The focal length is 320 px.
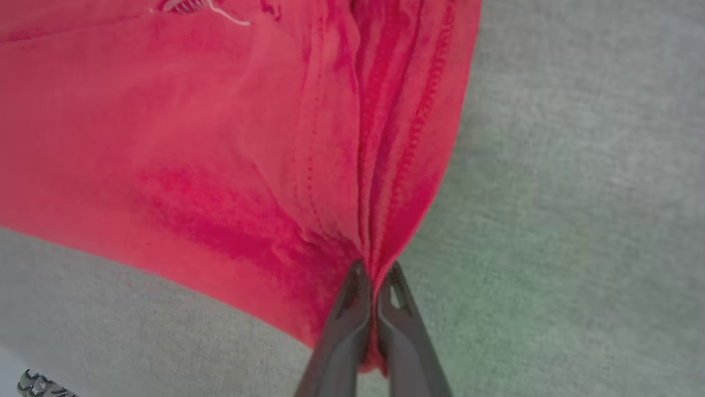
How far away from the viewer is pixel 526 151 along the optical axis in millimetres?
108

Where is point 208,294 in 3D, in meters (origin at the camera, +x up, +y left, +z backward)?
(-0.041, 0.061, -0.138)

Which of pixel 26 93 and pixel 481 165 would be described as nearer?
pixel 481 165

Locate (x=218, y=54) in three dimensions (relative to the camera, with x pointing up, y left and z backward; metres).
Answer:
(0.053, 0.049, -0.120)

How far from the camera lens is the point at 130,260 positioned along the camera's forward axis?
0.15 m

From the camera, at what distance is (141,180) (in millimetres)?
136

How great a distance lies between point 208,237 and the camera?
13.3 cm

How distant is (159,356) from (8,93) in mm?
147

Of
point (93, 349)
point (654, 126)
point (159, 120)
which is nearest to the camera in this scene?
point (654, 126)

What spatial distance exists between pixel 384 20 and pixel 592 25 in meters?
0.07

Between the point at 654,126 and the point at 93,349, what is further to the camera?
the point at 93,349

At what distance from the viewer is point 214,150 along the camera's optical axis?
4.83 inches

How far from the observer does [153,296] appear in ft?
0.52

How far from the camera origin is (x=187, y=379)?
16.6 centimetres

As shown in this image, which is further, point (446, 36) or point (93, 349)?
point (93, 349)

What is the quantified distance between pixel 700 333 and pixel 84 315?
0.28 meters

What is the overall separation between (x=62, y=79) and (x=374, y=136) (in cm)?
14.3

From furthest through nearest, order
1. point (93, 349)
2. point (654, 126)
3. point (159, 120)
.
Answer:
point (93, 349), point (159, 120), point (654, 126)

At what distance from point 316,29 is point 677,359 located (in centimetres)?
17.0

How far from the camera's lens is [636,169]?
3.97 inches

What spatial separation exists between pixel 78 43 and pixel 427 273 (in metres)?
0.17

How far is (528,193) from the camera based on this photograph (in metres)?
0.11

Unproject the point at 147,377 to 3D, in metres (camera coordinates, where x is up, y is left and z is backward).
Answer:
(-0.099, 0.114, -0.176)
